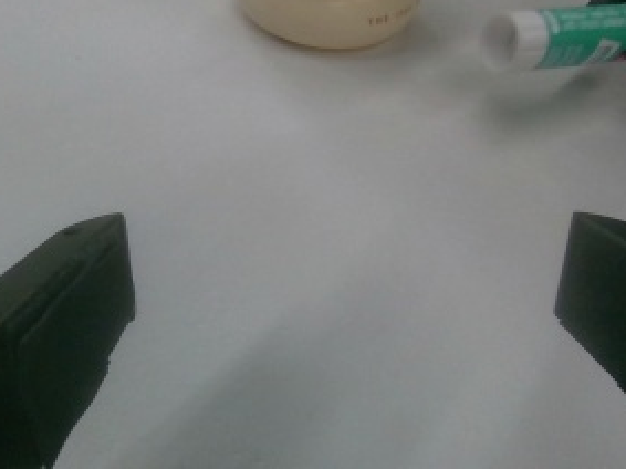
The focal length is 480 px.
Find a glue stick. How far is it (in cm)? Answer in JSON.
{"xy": [551, 38], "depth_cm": 19.5}
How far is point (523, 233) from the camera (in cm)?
18.3
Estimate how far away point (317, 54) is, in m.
0.249
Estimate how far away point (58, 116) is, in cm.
20.2
